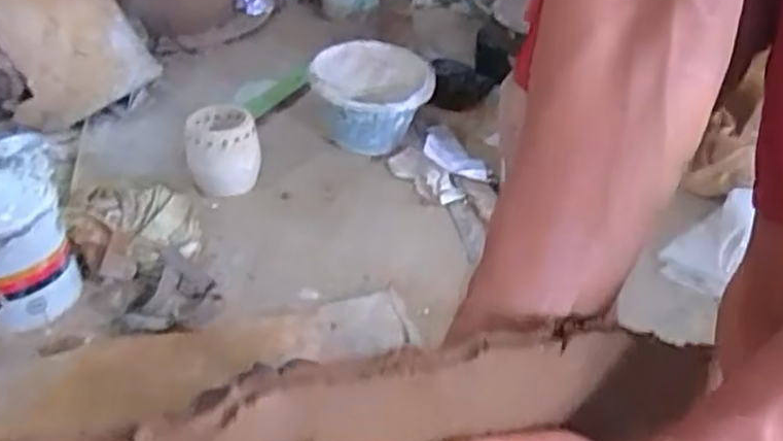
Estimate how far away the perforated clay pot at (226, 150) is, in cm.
152.7
